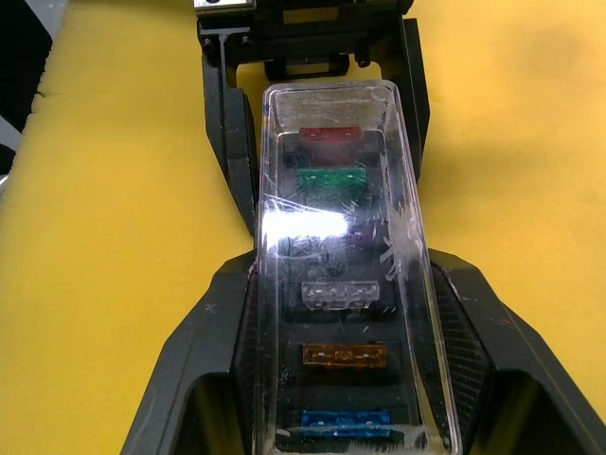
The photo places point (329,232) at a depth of 0.094 metres.
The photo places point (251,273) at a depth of 0.085 metres.
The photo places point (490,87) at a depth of 0.156 metres.
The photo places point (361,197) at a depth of 0.099 metres.
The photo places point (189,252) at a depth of 0.124 metres.
